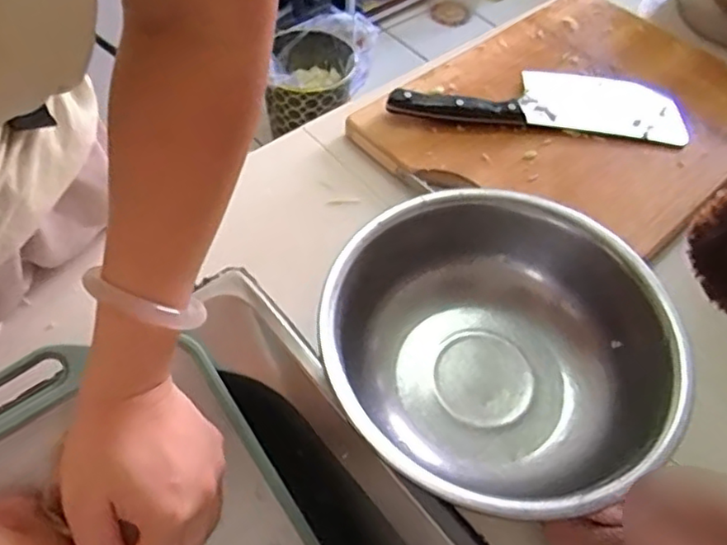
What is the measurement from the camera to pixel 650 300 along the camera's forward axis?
1.432 ft

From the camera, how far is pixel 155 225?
0.342m

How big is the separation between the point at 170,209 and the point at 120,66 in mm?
78

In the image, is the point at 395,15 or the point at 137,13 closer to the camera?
the point at 137,13

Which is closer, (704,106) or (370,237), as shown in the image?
(370,237)

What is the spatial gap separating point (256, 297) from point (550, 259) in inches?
8.79

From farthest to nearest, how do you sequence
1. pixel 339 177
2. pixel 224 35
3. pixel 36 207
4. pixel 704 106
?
pixel 704 106, pixel 339 177, pixel 36 207, pixel 224 35

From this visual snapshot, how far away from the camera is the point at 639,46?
27.58 inches

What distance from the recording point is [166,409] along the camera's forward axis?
36.9 cm

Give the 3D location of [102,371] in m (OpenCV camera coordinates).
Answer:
(-0.141, 0.052, 0.346)

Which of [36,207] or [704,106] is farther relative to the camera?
[704,106]

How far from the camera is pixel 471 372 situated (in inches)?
18.59

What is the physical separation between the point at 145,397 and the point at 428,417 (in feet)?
0.637

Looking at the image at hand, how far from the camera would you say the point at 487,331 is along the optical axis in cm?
48.8

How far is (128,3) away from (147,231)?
116mm

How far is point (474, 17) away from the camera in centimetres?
204.6

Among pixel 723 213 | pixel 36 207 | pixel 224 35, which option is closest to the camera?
pixel 723 213

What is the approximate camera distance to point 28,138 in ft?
1.269

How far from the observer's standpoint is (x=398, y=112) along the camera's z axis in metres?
0.588

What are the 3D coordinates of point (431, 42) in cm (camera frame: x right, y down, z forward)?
(21.8, -74.8, 202.6)

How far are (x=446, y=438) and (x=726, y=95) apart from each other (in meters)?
0.470

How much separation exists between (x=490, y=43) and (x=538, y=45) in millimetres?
52

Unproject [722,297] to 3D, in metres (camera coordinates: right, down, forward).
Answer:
(0.150, 0.009, 0.272)
